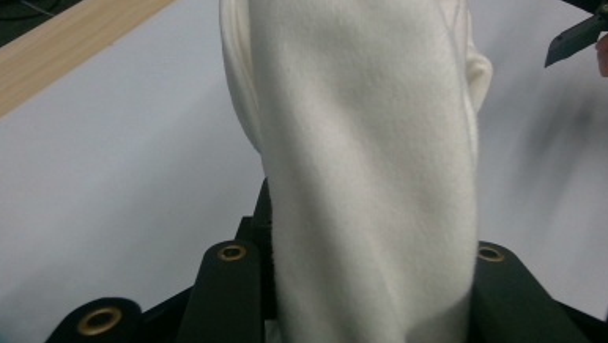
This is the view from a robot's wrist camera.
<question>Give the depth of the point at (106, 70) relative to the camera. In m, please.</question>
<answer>0.321 meters.</answer>
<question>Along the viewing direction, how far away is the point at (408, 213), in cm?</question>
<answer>6.2 centimeters.</answer>
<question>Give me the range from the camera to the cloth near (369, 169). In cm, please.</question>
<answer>6.2 centimeters.</answer>
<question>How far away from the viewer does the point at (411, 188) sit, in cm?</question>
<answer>6.1 centimeters.</answer>
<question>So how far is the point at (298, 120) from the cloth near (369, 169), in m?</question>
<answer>0.016 meters.</answer>
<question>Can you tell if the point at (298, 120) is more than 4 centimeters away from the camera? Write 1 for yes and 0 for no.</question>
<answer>1</answer>
